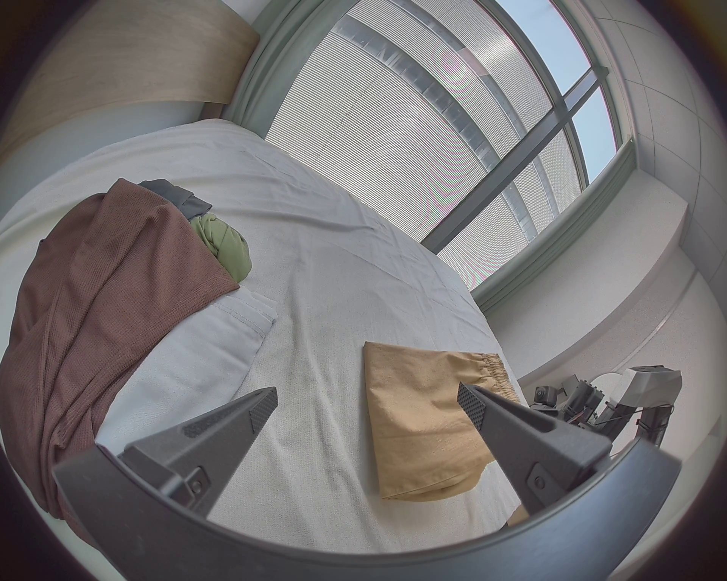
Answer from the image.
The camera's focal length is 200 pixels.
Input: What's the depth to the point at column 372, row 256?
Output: 63cm.
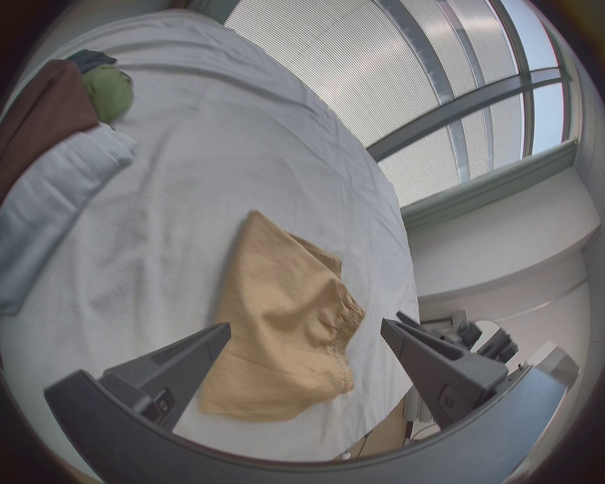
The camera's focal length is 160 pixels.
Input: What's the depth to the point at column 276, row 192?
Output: 29cm.
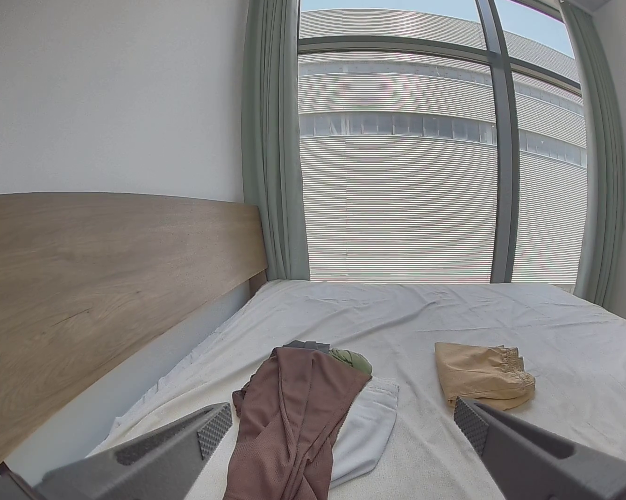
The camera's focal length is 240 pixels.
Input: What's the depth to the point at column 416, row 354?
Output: 63cm.
